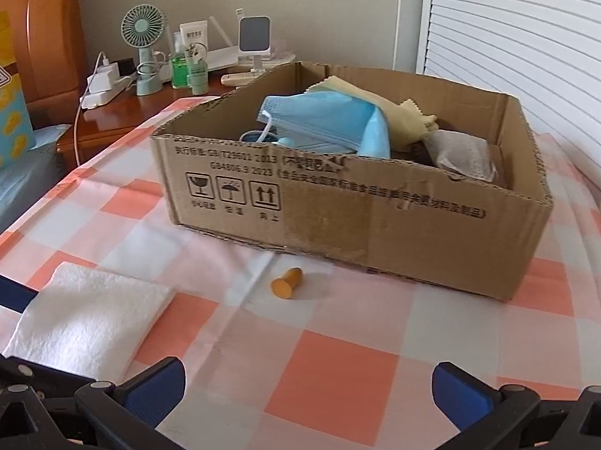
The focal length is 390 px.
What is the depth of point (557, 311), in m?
0.215
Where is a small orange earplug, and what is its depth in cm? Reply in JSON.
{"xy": [287, 283], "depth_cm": 23.0}
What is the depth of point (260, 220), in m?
0.249
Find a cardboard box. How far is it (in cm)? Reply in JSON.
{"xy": [375, 225], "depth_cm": 21.9}
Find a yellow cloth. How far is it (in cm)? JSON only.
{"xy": [375, 101], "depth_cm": 28.7}
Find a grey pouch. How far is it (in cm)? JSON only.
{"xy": [463, 153], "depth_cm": 27.0}
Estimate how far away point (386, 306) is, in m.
0.228
